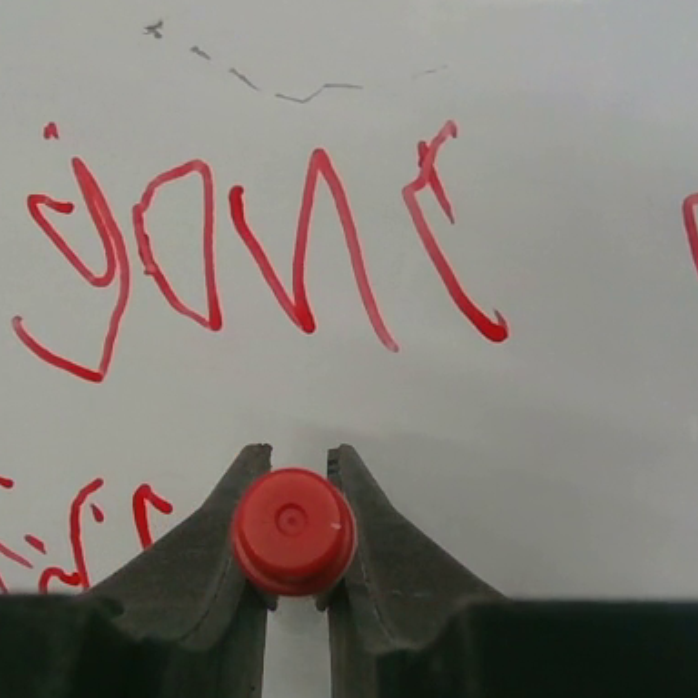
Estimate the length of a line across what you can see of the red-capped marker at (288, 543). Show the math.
Real size ≈ 1.6 cm
Endpoints: (265, 592), (322, 476)
Apparent size = √((322 − 265)² + (592 − 476)²) = 129 px
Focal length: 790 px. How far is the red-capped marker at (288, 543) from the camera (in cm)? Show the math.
Depth = focal length × real size ÷ apparent size = 790 × 1.6 ÷ 129 = 9.8 cm
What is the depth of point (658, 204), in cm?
13.9
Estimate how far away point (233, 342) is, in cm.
16.8
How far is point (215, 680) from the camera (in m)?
0.063
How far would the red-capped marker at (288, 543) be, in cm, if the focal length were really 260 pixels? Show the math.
Depth = focal length × real size ÷ apparent size = 260 × 1.6 ÷ 129 = 3.2 cm
